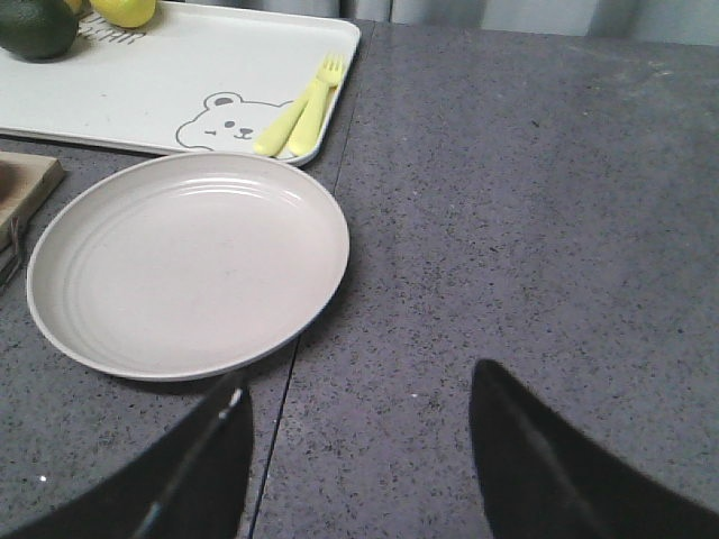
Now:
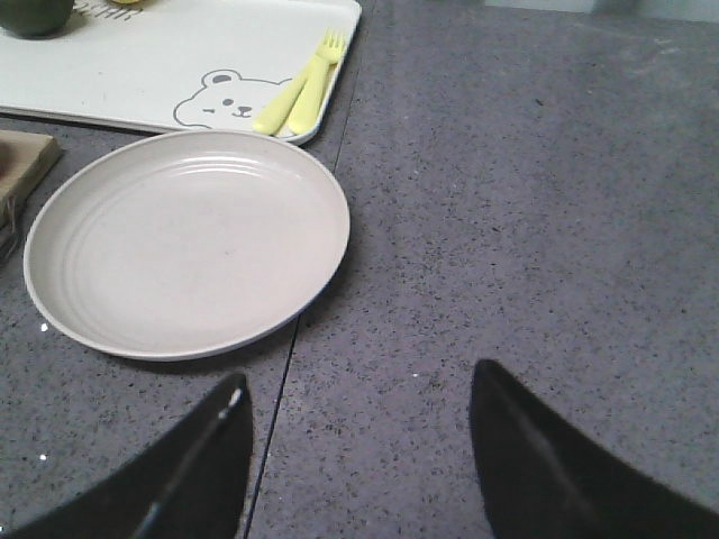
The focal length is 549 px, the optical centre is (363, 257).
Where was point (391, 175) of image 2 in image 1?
[390, 196]
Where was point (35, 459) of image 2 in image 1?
[35, 481]
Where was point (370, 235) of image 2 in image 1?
[369, 255]
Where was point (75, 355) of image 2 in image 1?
[76, 376]
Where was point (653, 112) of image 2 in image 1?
[648, 134]
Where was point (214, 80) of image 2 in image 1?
[215, 102]
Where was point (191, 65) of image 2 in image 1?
[193, 88]
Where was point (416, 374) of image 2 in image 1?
[415, 394]
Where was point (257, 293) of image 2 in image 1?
[257, 313]
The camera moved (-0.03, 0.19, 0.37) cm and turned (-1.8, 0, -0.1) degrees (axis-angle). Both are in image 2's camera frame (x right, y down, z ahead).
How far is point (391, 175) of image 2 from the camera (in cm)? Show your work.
In image 1: (390, 196)
Lens distortion: small
Corrected for the turn = (390, 196) rotated by (1.8, 0, 0.1) degrees = (390, 179)
Shift in y = 179 - 175 = 4 px, too small to triangulate
Estimated depth ≈ 42.9 cm
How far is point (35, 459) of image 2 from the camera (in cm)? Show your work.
In image 1: (35, 481)
Lens distortion: small
Corrected for the turn = (35, 481) rotated by (1.8, 0, 0.1) degrees = (39, 461)
Shift in x = 39 - 35 = 4 px, too small to triangulate
Estimated depth ≈ 27.7 cm
